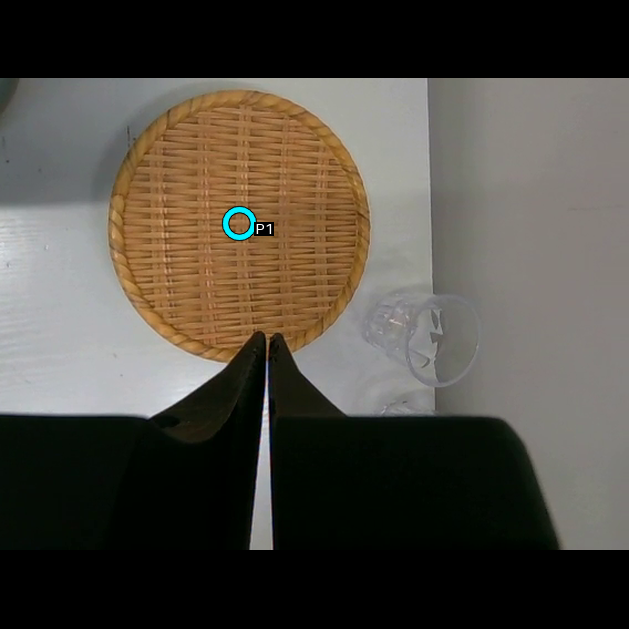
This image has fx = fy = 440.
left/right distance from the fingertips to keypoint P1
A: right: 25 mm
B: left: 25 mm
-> B
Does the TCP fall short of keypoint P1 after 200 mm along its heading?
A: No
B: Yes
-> A
